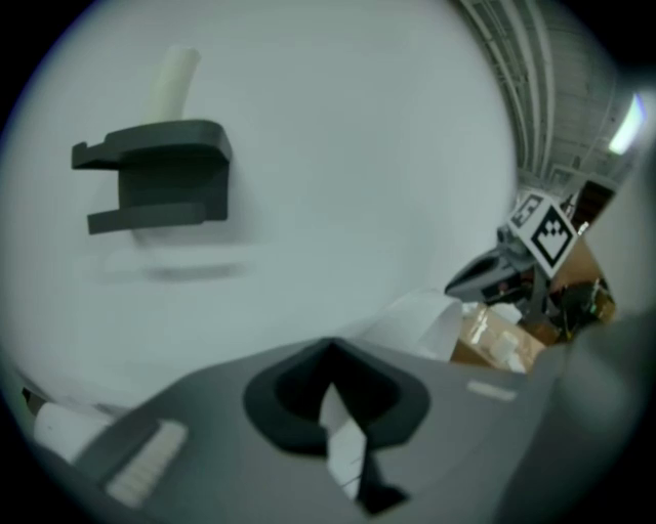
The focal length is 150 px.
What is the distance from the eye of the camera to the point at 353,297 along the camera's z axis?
0.368 metres

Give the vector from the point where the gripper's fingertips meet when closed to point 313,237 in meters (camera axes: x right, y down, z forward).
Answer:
(-0.037, -0.096, 0.151)

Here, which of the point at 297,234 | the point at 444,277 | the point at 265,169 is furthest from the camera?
the point at 444,277

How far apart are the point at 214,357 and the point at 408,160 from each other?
0.604 m

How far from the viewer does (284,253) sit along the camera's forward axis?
0.812 ft

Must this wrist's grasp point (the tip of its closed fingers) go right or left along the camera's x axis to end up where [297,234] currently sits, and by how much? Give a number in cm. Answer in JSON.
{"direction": "left", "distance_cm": 6.0}

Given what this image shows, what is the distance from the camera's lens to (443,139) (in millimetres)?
311

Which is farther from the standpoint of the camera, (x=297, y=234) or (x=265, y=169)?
(x=297, y=234)

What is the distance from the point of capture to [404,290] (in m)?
0.481

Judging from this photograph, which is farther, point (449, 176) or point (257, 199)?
point (449, 176)

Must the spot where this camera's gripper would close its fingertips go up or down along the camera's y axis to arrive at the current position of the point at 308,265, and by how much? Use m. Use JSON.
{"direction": "up", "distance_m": 0.048}

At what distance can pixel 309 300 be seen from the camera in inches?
12.14

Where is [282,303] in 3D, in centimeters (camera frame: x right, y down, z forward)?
(-9.0, 7.8, 28.1)

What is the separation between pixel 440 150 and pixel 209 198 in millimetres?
543

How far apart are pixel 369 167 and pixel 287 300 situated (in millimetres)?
294

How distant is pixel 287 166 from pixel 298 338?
34.7cm

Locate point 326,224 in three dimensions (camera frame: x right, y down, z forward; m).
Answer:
(-0.006, -0.066, 0.262)

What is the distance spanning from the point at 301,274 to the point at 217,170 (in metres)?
0.208

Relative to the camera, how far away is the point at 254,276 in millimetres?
238

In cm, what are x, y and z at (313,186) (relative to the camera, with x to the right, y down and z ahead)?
(-2.6, -11.9, 22.5)

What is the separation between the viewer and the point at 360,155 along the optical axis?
0.774 feet

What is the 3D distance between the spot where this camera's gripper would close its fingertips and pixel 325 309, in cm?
23.7

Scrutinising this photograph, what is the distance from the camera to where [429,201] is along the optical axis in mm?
373

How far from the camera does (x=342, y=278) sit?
12.92 inches

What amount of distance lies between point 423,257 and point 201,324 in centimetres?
60.6

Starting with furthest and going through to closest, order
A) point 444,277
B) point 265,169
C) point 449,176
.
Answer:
point 444,277 > point 449,176 > point 265,169

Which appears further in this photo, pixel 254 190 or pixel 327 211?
pixel 327 211
